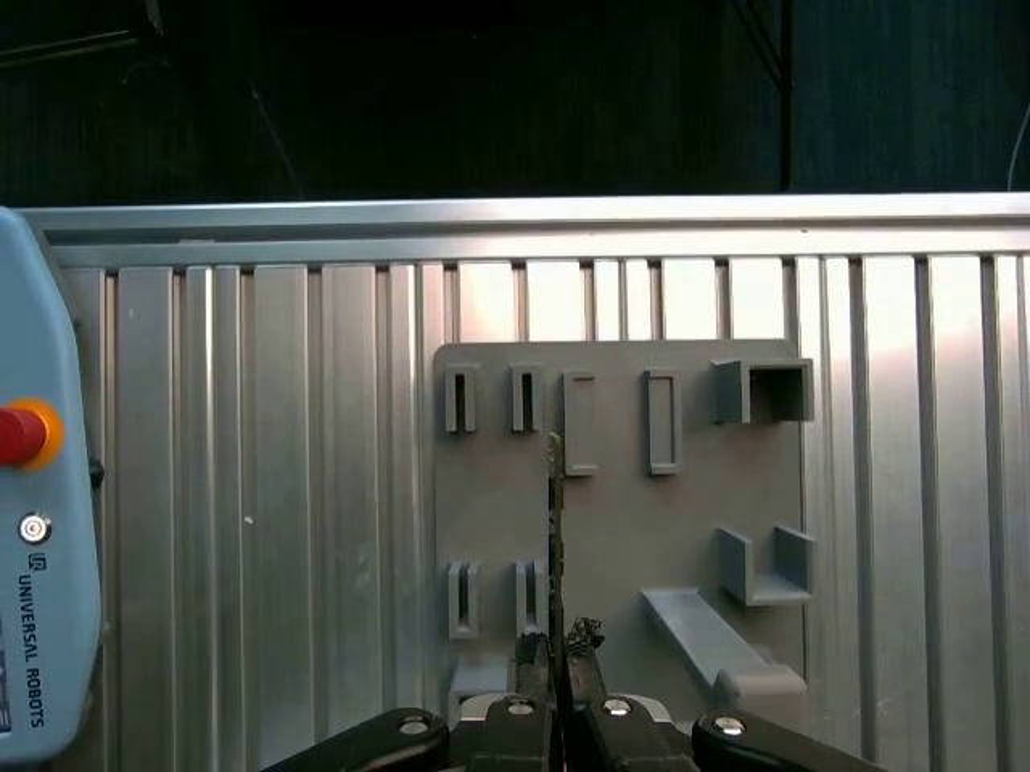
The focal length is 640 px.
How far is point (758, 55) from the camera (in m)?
1.106
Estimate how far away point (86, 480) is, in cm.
33.4
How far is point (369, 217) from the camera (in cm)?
36.7
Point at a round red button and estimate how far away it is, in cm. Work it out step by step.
Location: (26, 427)
Endpoints: (23, 409), (23, 464)
Size in the image = 464 - 409 = 55 px
Actual size ~ 2.8 cm
Distance = focal length * actual size / size in the image = 640 * 2.8 / 55 = 32.6 cm
